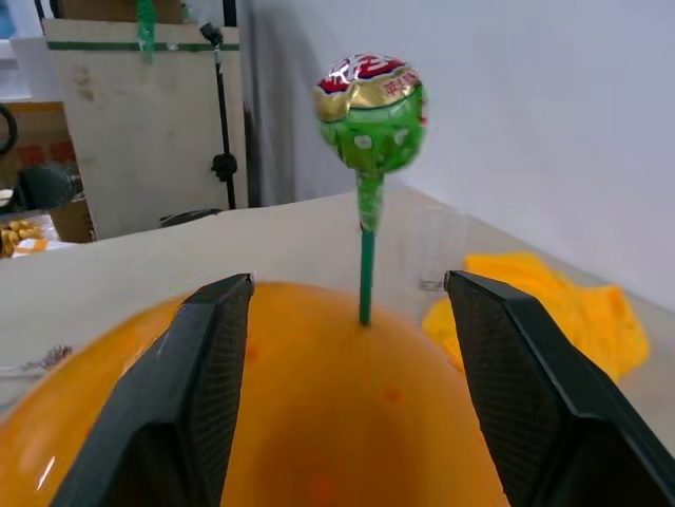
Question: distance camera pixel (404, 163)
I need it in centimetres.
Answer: 10.6

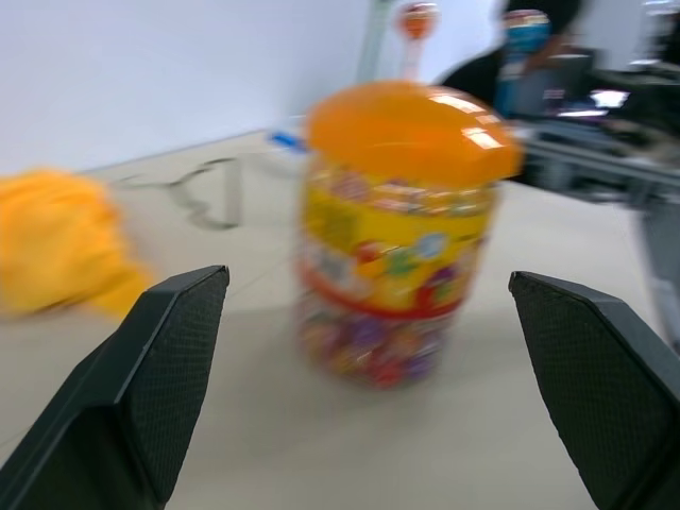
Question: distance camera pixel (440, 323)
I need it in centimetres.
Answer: 30.7

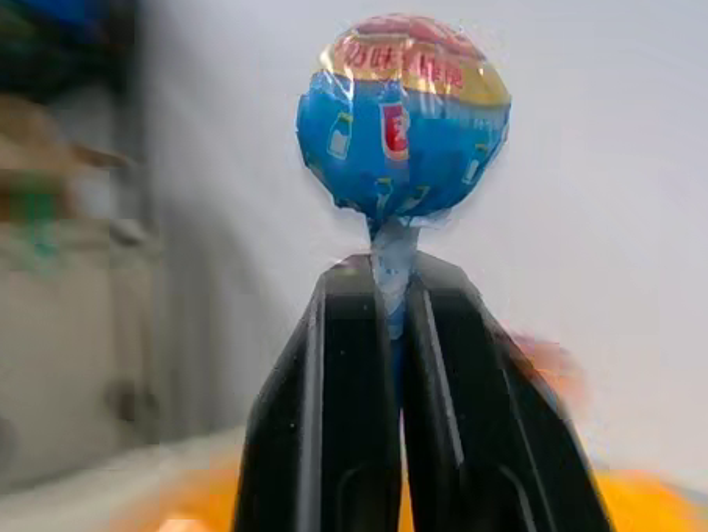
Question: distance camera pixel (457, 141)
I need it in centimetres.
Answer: 8.7

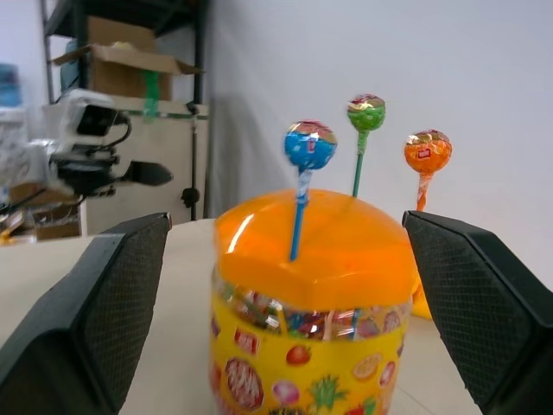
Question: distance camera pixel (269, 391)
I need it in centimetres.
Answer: 19.9

